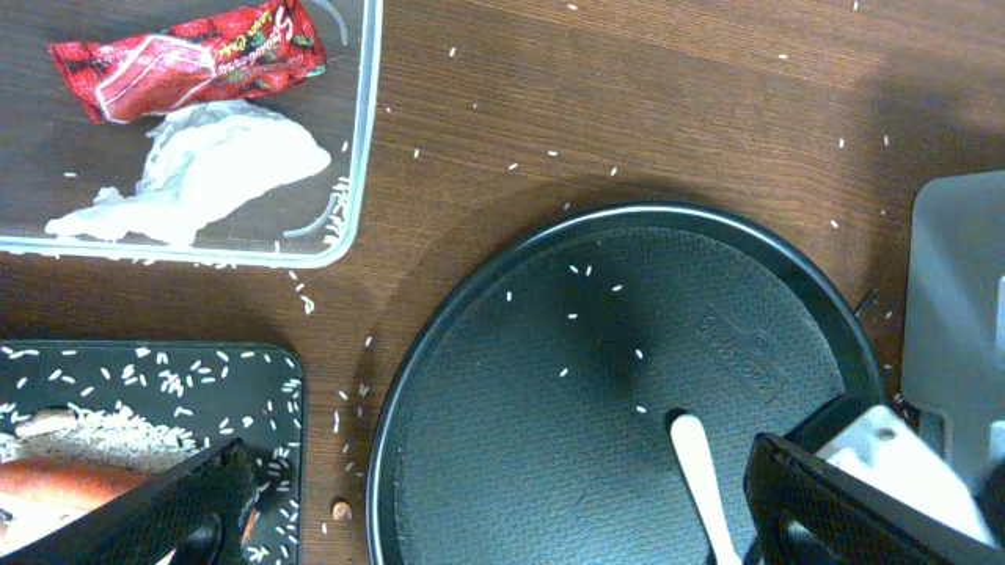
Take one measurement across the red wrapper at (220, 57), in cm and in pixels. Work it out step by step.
True span ≈ 12.9 cm
Endpoints: (69, 87), (317, 38)
Span in the image = √((317 − 69)² + (87 − 38)²) = 253 px
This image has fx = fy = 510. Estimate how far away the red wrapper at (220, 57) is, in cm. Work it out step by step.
Depth = focal length × true span / span in the image = 510 × 12.9 / 253 = 26.0 cm
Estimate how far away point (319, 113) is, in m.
0.303
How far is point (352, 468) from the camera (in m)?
0.307
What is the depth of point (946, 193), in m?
0.375
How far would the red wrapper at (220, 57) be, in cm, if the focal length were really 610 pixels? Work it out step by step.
Depth = focal length × true span / span in the image = 610 × 12.9 / 253 = 31.1 cm
